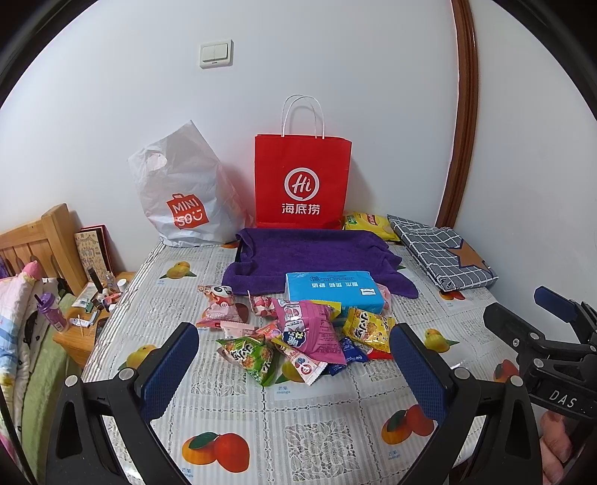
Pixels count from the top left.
**The surface at [293, 169] from the table at [335, 428], distance?
1. 51.6cm 2. 33.8cm**
1.

**What distance is there between the surface at [371, 355] and the surface at [298, 365]?
1. 2.7cm 2. 1.3cm 3. 11.3cm 4. 5.5cm**
3.

**Depth to the table at [335, 428], please.
1. 13.4cm 2. 8.0cm 3. 22.2cm**
3.

**I want to know how far the surface at [342, 320] is from the surface at [148, 337].
1. 20.3cm 2. 32.4cm 3. 12.8cm**
2.

**Please report the distance between the lens and the surface at [148, 337].
1. 58.9cm 2. 31.7cm**
2.

**Find the depth of the surface at [293, 169].
1. 51.7cm 2. 24.0cm**
1.

**Give me the depth of the surface at [342, 320].
1. 34.2cm 2. 74.9cm 3. 50.6cm**
1.

